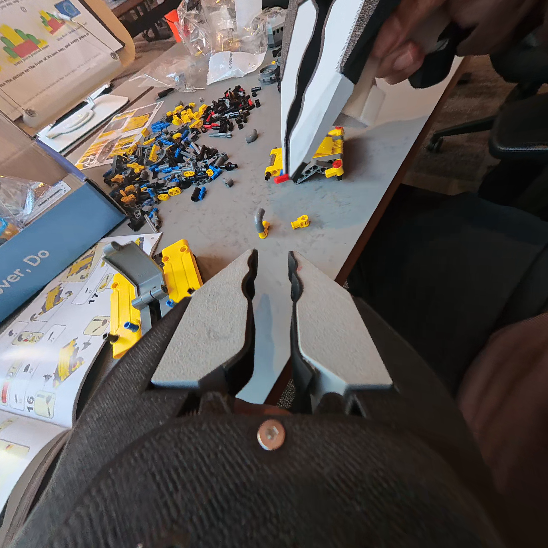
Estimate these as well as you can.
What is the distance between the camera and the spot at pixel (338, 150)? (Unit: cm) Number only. 22.2
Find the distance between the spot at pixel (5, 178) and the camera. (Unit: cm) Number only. 31.0
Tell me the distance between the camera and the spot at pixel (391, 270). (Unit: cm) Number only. 27.7
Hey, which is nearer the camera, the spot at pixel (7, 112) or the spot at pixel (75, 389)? spot at pixel (75, 389)
